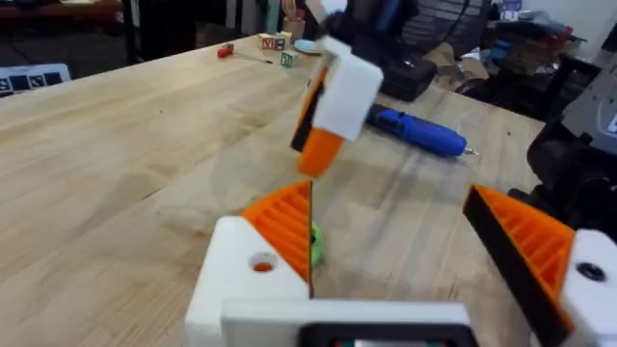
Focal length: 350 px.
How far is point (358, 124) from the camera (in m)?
0.28
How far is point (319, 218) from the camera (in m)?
0.42
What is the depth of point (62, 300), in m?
0.28
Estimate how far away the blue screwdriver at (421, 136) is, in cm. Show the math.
True span ≈ 4.4 cm
Opposite edges: (418, 146), (428, 122)
Span in the image = sqrt((428 - 418)^2 + (146 - 122)^2) = 26 px
Depth = focal length * true span / span in the image = 350 * 4.4 / 26 = 59.2 cm
